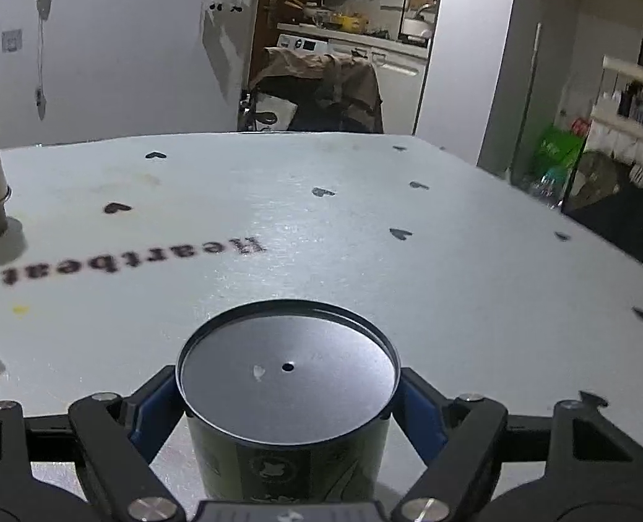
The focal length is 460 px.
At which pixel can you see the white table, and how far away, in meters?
(414, 262), 0.405 meters

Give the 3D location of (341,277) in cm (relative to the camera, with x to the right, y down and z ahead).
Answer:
(1.6, 1.3, 36.4)

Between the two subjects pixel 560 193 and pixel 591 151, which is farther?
pixel 560 193

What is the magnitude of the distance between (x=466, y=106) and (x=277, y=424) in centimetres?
196.6

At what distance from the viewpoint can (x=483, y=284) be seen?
1.286 feet

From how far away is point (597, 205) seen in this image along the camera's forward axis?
1.485m

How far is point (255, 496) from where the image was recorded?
11.8 cm

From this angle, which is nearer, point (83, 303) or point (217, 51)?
point (83, 303)

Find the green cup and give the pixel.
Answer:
(288, 426)

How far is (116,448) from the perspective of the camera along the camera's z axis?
0.074 m

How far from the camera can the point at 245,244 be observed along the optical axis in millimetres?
383

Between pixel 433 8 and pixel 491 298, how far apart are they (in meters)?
2.278

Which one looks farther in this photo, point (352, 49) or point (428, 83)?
point (352, 49)

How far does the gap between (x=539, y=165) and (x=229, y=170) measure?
5.860 ft

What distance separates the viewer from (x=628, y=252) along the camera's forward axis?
137.9 centimetres

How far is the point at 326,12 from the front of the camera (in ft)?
9.237

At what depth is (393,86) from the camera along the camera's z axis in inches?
87.06

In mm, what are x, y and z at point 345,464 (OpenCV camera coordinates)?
(7, 56, 118)

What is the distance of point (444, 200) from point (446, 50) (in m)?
1.625
